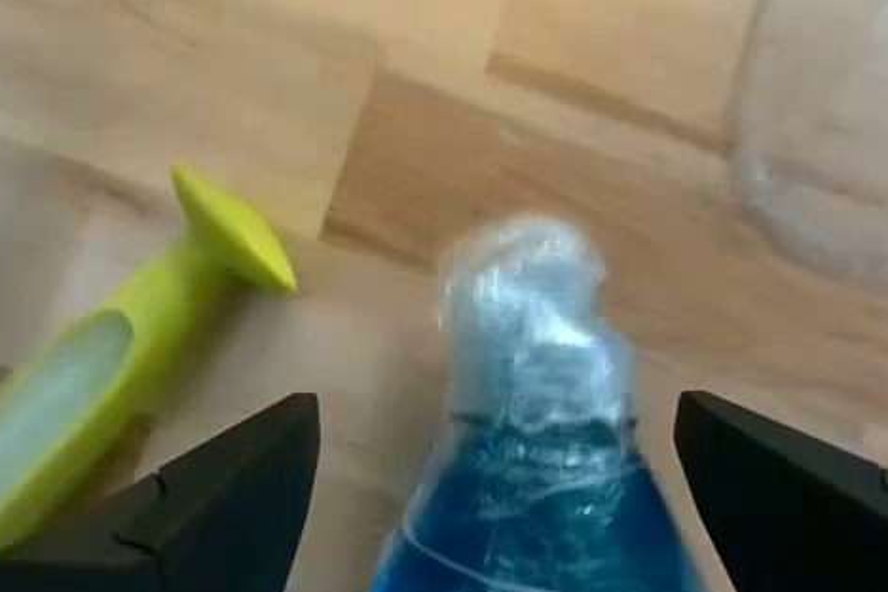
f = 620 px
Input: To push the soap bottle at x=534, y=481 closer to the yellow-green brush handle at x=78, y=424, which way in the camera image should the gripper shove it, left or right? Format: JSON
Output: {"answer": "left"}
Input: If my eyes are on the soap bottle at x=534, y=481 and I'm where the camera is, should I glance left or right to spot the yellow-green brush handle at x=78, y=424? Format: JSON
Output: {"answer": "left"}
